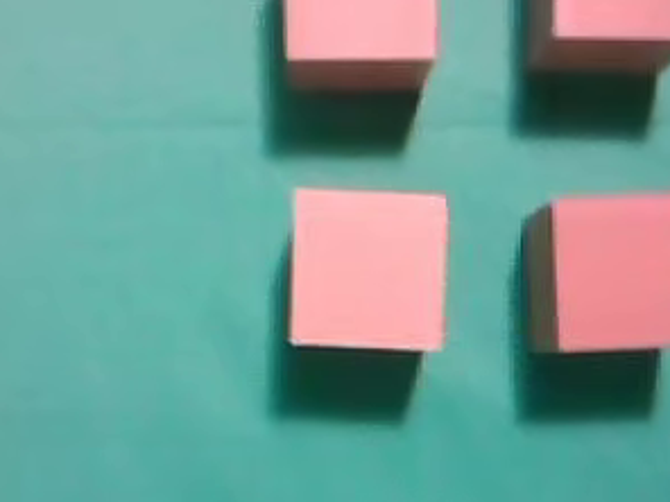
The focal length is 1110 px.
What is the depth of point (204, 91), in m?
0.247
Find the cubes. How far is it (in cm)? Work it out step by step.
Position in the image: (365, 267)
Edge pixels: (365, 348), (371, 190)
Size in the image = √((371 - 365)² + (348 - 190)²) = 158 px
Real size ≈ 3.1 cm
Depth = focal length · real size / size in the image = 1110 · 3.1 / 158 = 21.8 cm
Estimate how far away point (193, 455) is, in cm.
25.0
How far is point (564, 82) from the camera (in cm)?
24.8
